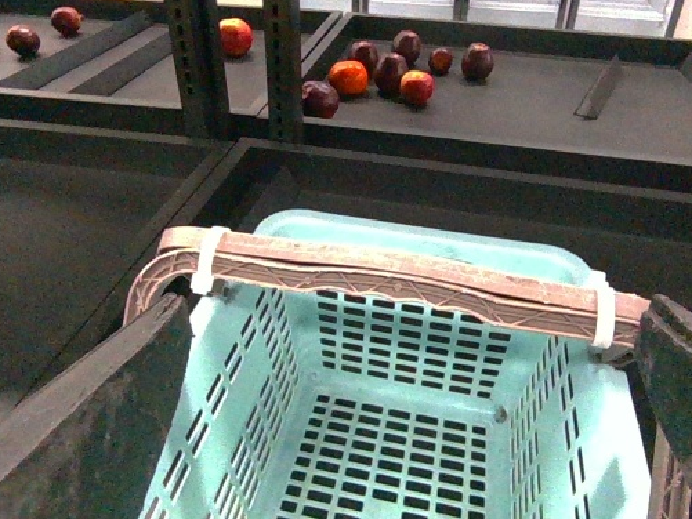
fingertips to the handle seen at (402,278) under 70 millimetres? Nope.
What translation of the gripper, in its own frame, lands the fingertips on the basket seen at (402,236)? 30 millimetres to the right, 207 millimetres down and 326 millimetres forward.
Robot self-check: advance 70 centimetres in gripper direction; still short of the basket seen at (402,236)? Nope.
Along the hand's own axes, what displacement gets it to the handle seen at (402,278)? 13 millimetres to the right, 103 millimetres down and 138 millimetres forward.
